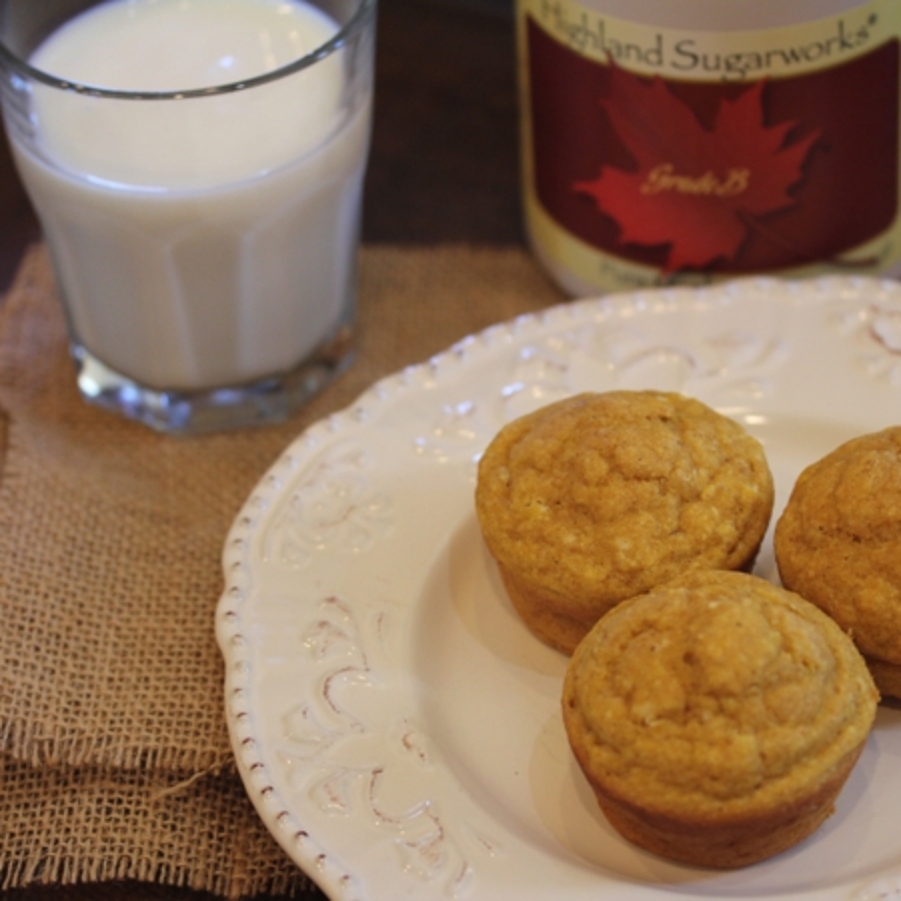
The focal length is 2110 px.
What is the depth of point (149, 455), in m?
0.624
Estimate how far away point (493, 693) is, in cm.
53.3
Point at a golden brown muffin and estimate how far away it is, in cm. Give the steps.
Pixel: (715, 715)
Edges: (563, 723), (875, 707)
Apparent size = √((875 − 563)² + (723 − 707)²) = 312 px
Real size ≈ 7.0 cm
Depth = focal length × real size ÷ apparent size = 2110 × 7.0 ÷ 312 = 47.3 cm
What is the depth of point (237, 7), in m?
0.612
